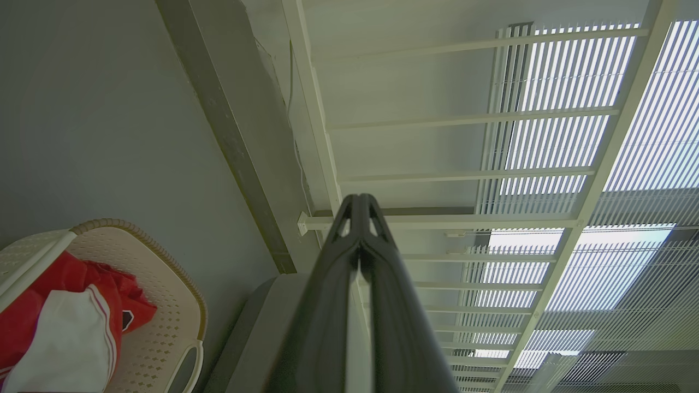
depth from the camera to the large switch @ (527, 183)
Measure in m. No large switch in view, so I can't say.
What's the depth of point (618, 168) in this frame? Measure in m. 0.931 m.
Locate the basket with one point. (169, 305)
